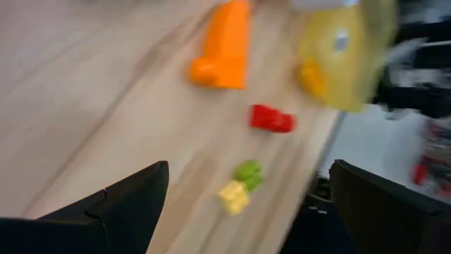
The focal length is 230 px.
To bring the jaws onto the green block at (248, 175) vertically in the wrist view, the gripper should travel 4.1 in down.
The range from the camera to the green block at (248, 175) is 11.8 in.
